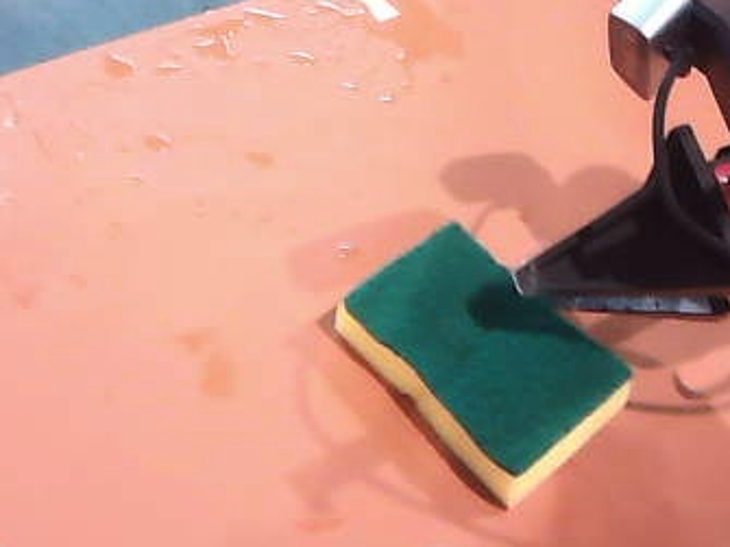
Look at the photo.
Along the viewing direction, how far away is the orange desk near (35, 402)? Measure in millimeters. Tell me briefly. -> Seen from the camera, the orange desk near (35, 402) lies at a depth of 374 mm.
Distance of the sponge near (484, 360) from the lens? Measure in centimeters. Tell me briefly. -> The distance between the lens and the sponge near (484, 360) is 40.5 cm.
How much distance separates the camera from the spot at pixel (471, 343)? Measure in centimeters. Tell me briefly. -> The spot at pixel (471, 343) is at a depth of 41.0 cm.
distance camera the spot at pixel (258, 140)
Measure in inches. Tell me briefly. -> In camera coordinates, the spot at pixel (258, 140) has a depth of 19.9 in.
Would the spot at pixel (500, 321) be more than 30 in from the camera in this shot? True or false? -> False
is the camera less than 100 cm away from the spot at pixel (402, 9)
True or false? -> True
